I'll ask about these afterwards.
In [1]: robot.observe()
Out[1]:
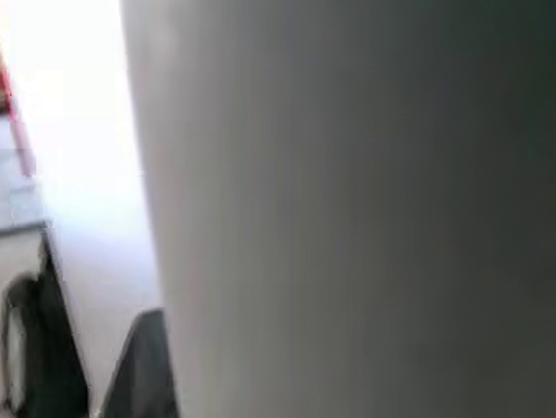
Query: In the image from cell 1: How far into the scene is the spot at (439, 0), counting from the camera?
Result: Roughly 0.041m.
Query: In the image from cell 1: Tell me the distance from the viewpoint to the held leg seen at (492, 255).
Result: Roughly 0.045m.
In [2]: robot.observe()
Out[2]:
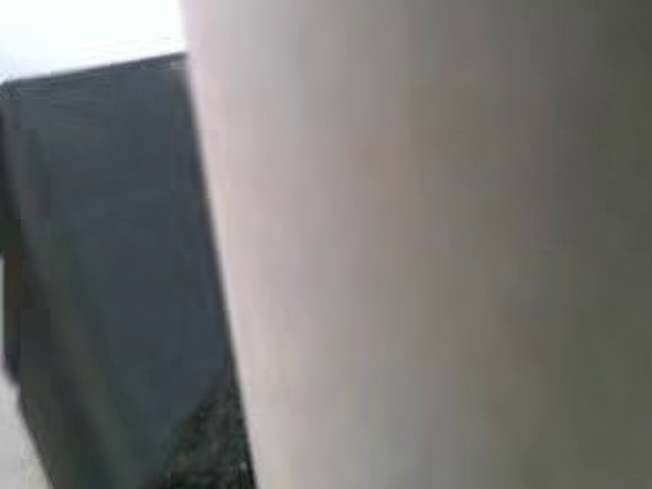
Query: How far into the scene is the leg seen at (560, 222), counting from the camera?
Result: Looks like 0.046m.
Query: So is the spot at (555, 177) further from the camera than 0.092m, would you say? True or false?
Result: false
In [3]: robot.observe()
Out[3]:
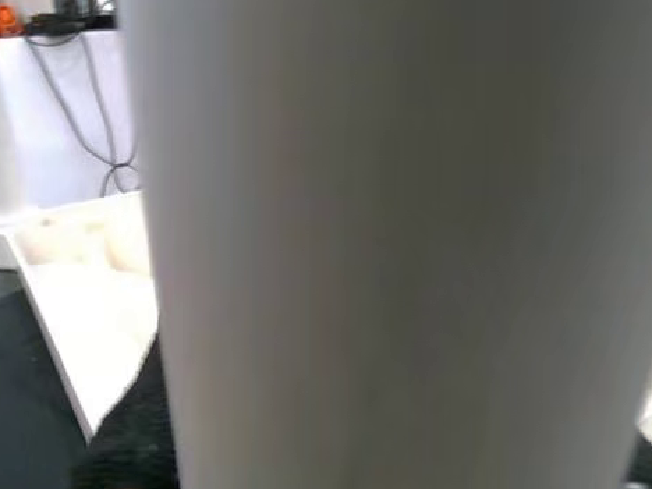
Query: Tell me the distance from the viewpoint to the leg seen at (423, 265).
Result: Roughly 0.052m from the viewpoint.
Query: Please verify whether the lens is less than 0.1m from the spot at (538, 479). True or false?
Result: true
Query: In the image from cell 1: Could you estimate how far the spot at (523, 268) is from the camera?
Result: 0.045m or so.
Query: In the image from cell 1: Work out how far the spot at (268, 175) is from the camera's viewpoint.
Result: Looks like 0.049m.
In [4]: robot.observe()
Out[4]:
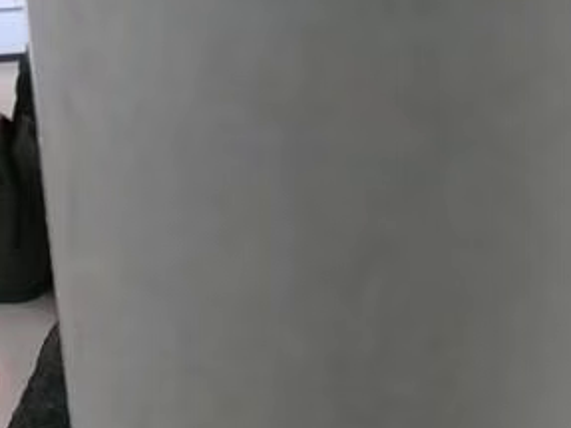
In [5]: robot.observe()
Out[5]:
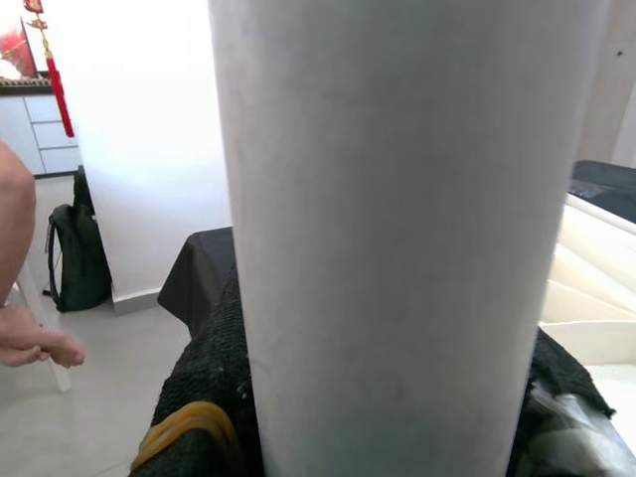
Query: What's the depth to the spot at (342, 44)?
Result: Somewhere near 0.044m.
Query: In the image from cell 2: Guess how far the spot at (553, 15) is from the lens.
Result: It's 0.041m away.
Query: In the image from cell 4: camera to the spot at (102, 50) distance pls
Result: Looks like 0.050m.
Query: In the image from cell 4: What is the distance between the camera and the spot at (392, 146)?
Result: Depth: 0.048m.
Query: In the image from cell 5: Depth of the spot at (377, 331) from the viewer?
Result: 0.055m from the camera.
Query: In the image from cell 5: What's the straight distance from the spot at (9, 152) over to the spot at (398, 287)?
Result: approx 0.934m
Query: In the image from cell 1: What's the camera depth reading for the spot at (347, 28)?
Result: It's 0.043m away.
